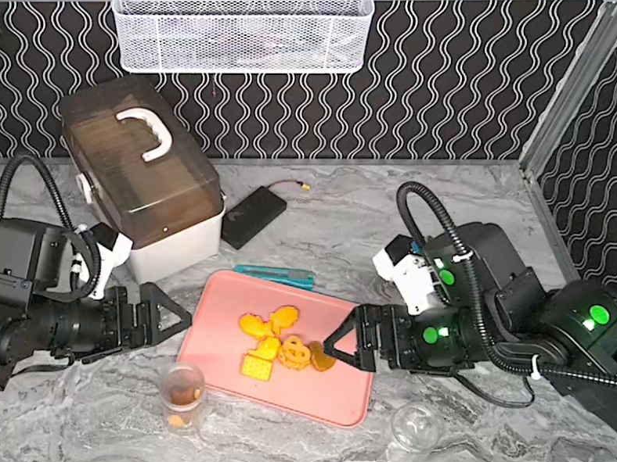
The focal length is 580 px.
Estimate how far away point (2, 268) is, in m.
0.532
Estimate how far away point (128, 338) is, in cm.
59.3
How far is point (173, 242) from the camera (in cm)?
93.2
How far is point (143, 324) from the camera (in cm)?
59.2
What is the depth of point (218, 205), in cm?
97.1
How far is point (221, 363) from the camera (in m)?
0.931
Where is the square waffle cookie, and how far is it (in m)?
(250, 366), 0.927 m
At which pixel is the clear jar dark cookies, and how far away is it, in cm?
(183, 390), 85.1 cm
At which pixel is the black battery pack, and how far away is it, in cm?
(257, 209), 112.2 cm
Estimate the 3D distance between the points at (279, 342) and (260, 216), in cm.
25.9
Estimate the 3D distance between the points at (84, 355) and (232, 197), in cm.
60.1
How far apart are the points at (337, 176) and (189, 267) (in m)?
0.379
